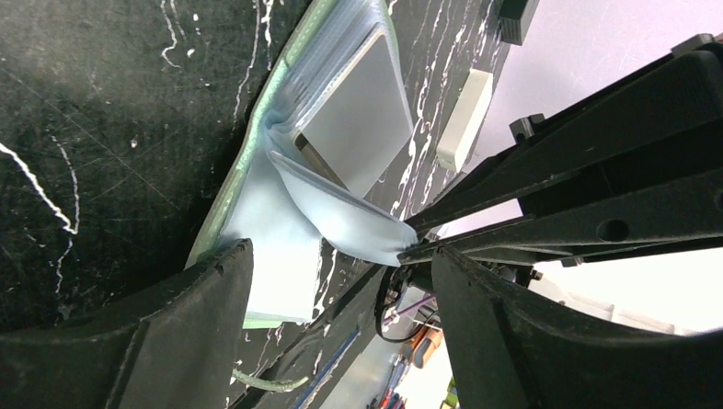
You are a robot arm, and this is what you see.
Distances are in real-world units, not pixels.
A straight line from pixel x=354, y=262 to pixel x=456, y=345 would be 209 mm long.
In this photo, of pixel x=300, y=10 and pixel x=39, y=175, the one closer to the camera is pixel x=39, y=175.
In this image, the depth of pixel x=194, y=170 is roughly 126 mm.
The straight-line distance between pixel x=711, y=251 and pixel x=39, y=175 is 797 mm.
The camera is separated from pixel x=711, y=251 by 609 mm.
From the lens, pixel x=354, y=262 is about 322 mm away.
Along the camera's viewing axis, pixel x=456, y=345 is 116 mm out.
